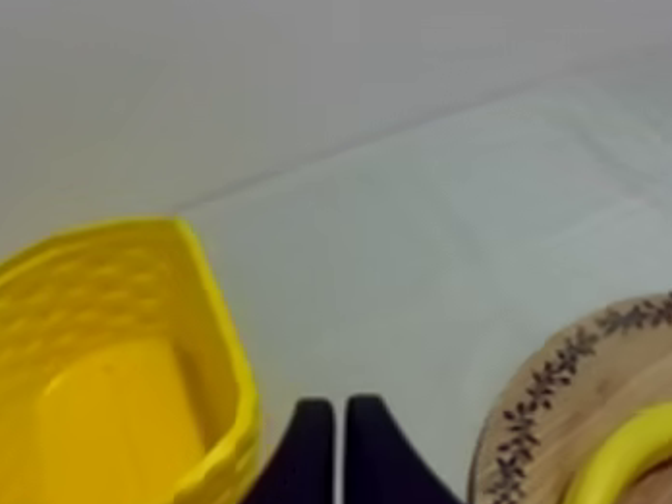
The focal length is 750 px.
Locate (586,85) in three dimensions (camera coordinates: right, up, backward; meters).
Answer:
(0.270, 0.182, -0.765)

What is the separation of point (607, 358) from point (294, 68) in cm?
36.1

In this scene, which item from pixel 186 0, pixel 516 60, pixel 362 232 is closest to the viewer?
pixel 186 0

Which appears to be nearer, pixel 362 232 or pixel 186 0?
pixel 186 0

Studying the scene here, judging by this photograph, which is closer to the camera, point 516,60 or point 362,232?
point 362,232

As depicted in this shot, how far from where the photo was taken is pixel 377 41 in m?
0.67

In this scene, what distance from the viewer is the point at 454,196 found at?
2.157 feet

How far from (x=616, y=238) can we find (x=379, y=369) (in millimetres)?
238

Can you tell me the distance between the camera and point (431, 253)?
24.03 inches

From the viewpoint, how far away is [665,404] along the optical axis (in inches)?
16.97

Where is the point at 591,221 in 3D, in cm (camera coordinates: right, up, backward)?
(22.0, 2.8, -61.8)

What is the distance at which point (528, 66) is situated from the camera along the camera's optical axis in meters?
0.75

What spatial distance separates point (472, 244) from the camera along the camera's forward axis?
613 mm

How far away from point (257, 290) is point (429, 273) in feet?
0.46

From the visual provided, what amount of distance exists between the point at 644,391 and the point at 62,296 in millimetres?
411

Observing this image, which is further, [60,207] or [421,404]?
[60,207]

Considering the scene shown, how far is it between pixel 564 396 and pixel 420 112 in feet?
1.16

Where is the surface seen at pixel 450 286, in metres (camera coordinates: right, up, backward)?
(0.090, -0.027, -0.582)

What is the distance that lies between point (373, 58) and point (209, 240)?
223 mm

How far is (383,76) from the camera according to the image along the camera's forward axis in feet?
2.26

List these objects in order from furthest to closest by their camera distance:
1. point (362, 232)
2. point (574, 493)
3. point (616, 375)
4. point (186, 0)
point (362, 232) → point (186, 0) → point (616, 375) → point (574, 493)

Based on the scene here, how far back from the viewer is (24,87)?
55.1 centimetres

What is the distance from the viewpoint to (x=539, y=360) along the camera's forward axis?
1.641 feet
